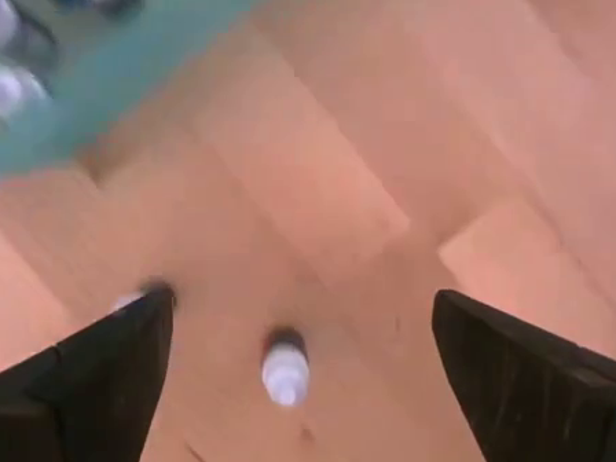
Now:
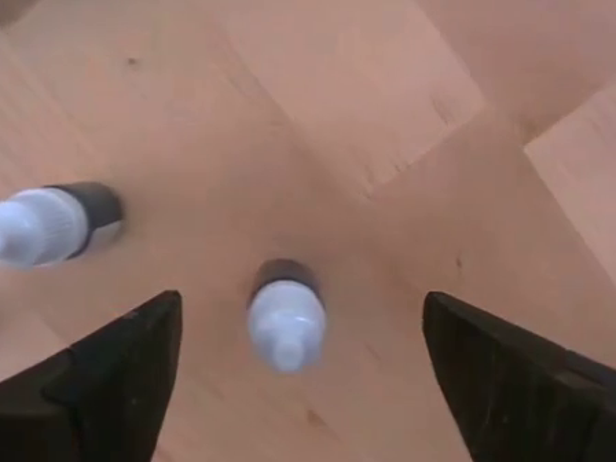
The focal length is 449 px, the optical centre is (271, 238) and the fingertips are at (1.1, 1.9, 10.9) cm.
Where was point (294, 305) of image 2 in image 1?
[289, 363]
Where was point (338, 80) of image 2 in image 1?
[313, 207]
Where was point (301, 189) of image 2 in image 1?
[292, 278]
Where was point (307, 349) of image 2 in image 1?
[298, 390]
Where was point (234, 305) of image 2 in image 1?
[249, 356]
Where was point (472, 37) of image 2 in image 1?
[398, 180]
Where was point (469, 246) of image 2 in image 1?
[405, 313]
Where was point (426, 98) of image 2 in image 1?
[371, 218]
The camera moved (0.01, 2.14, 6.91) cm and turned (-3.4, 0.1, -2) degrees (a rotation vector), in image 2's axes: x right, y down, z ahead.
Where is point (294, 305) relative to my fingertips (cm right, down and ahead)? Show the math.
Same point in image 1: (289, 363)
Lens distortion: small
Corrected for the turn = (289, 363) rotated by (3.4, -0.1, 2) degrees = (284, 335)
Parallax in y = 335 - 305 = 30 px
Pixels from centre = 335 - 238 = 97 px
Depth = (focal length * move down - pixels from centre * move ahead) / parallax = (449 * 2.14 - 97 * 6.91) / 30 = (960.86 - 670.27) / 30 = 290.59 / 30 = 9.7 cm
Right of the camera = (x - centre x) * depth / focal length = (294 - 271) * 9.7 / 449 = 0.5 cm
Down from the camera = (y - centre y) * depth / focal length = (305 - 238) * 9.7 / 449 = 1.4 cm
From the fingertips = (right, down, depth) - fingertips = (0.5, 1.4, 9.7) - (1.1, 1.9, 10.9) = (-0.6, -0.5, -1.2) cm
Would closing now pinch that exact spot? yes
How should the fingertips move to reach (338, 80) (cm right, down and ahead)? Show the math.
Same point in image 1: (313, 207)
Lens distortion: small
Corrected for the turn = (313, 207) rotated by (3.4, -0.1, 2) degrees = (314, 182)
Parallax in y = 182 - 80 = 102 px
Pixels from centre = 182 - 238 = -56 px
Depth = (focal length * move down - pixels from centre * move ahead) / parallax = (449 * 2.14 - (-56) * 6.91) / 102 = (960.86 - (-386.96)) / 102 = 1347.82 / 102 = 13.2 cm
Right of the camera = (x - centre x) * depth / focal length = (338 - 271) * 13.2 / 449 = 2.0 cm
Down from the camera = (y - centre y) * depth / focal length = (80 - 238) * 13.2 / 449 = -4.6 cm
From the fingertips = (right, down, depth) - fingertips = (2.0, -4.6, 13.2) - (1.1, 1.9, 10.9) = (0.9, -6.5, 2.3) cm
Would closing now pinch that exact spot? no
